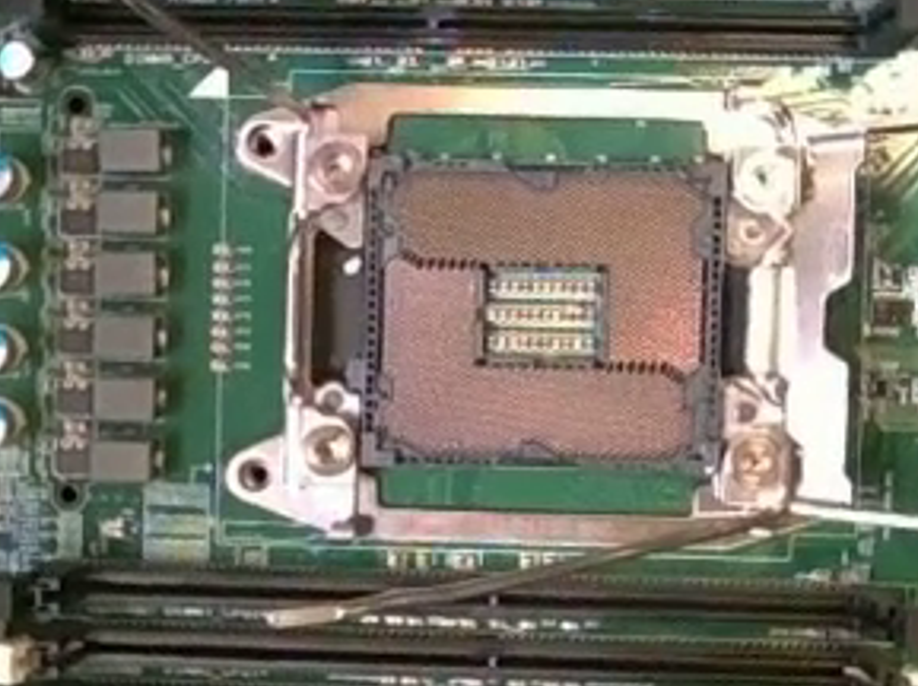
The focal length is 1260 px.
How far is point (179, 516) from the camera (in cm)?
21.3
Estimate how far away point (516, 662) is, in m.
0.209
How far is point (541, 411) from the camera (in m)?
0.208
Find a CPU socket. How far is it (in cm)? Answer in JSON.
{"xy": [541, 312], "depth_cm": 20.9}
